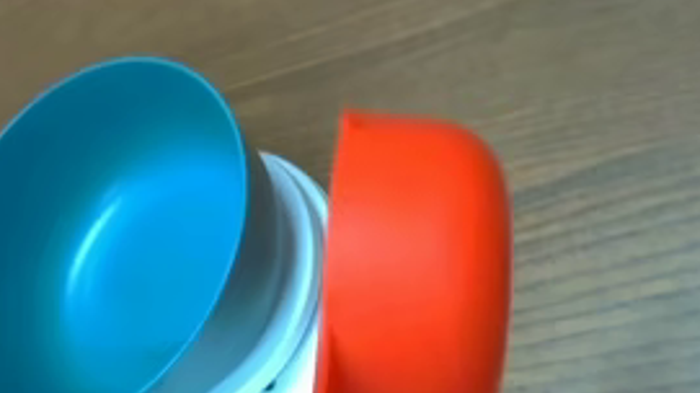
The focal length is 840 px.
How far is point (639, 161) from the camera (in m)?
0.365
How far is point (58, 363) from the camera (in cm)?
39.6
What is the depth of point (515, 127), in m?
0.398
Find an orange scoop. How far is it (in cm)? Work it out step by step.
Position in the image: (414, 319)
Endpoints: (323, 299), (508, 316)
Apparent size = √((508 - 323)² + (316 - 299)²) = 186 px
Physical size ≈ 2.5 cm
Depth = focal length × physical size / apparent size = 840 × 2.5 / 186 = 11.3 cm
